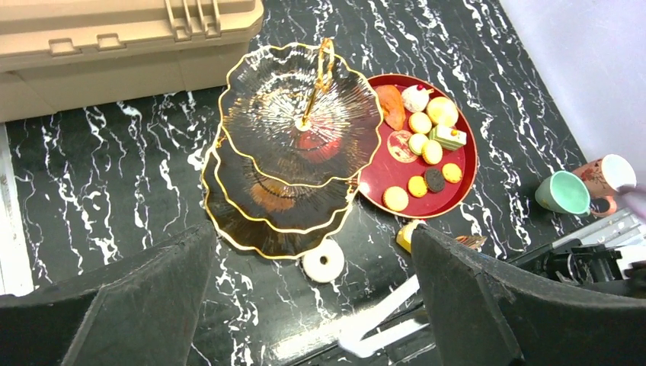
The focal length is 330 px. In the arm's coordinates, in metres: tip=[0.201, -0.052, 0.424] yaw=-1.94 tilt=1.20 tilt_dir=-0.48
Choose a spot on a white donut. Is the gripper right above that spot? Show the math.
White donut: pixel (324, 259)
Going straight down, the gripper lands at: (248, 272)
Offset right in the image ~ 0.121 m
Offset up in the image ~ 0.021 m
Image right, in the arm's axes = (cos(yaw), sin(yaw)) = (cos(-1.94), sin(-1.94)) = (-0.361, -0.933)
Image up, in the arm's axes = (-sin(yaw), cos(yaw)) = (0.933, -0.361)
Move = offset right * image right + offset up * image up = 0.121 * (-0.361, -0.933) + 0.021 * (0.933, -0.361) = (-0.024, -0.120) m
Target = tip + move = (0.201, -0.052) + (-0.024, -0.120) = (0.177, -0.172) m
Distance to move = sqrt((-0.024)**2 + (-0.120)**2) = 0.122 m
Lined up (within 0.02 m)? 0.122 >= 0.02, so no
